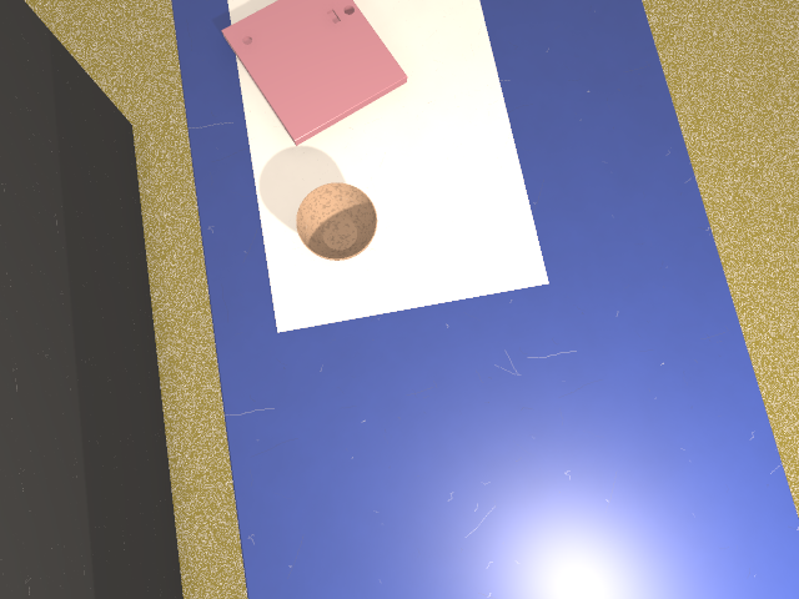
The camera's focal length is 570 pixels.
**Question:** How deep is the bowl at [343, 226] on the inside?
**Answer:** approx. 0.049 metres

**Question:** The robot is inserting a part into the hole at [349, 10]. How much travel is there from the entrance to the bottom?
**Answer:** approx. 0.011 metres

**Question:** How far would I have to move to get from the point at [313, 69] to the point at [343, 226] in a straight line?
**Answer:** approx. 0.219 metres

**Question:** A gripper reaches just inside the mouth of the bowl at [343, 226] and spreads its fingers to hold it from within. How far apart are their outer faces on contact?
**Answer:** approx. 0.094 metres

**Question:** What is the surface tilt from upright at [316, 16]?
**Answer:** approx. 90 degrees

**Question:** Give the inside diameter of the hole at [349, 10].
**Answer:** approx. 0.015 metres

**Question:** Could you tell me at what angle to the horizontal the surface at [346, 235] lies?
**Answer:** approx. 0 degrees

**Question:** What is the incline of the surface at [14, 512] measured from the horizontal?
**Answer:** approx. 90 degrees

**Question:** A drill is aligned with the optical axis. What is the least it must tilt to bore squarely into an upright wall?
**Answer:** approx. 79 degrees

